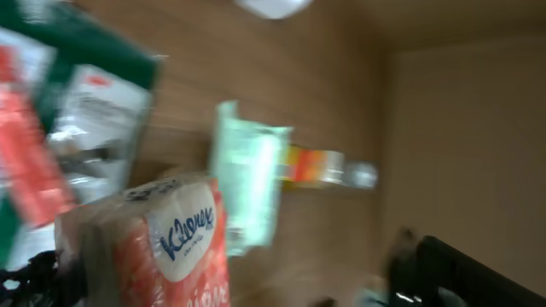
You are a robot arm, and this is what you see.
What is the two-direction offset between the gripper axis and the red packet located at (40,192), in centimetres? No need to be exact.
16 centimeters left; 3 centimeters down.
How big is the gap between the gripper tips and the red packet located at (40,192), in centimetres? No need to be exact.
18 centimeters.
